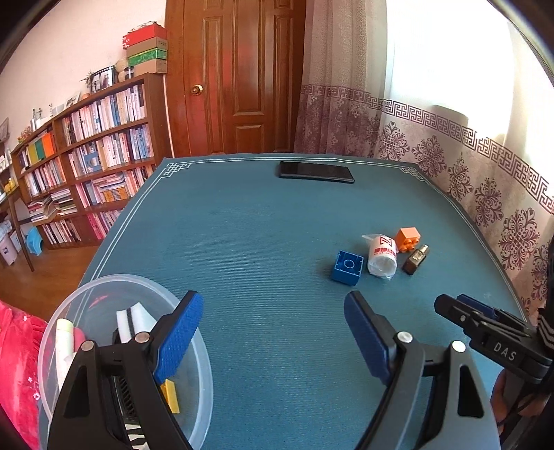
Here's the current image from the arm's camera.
est. distance the surface at column 233, row 321 to the surface at column 306, row 248:
136 mm
more remote of the surface at column 350, row 279 and the surface at column 289, row 140:
the surface at column 289, row 140
front-most of the surface at column 233, row 321, the surface at column 347, row 102:
the surface at column 233, row 321
point-to-point distance the surface at column 350, row 279–the surface at column 289, row 140:
1223 mm
real distance the surface at column 347, row 102 to the surface at column 196, row 401:
883 mm
proximity winner the surface at column 306, row 248 vs the surface at column 196, row 401:
the surface at column 196, row 401
the surface at column 305, row 215 depth from viewpoint:
335 mm
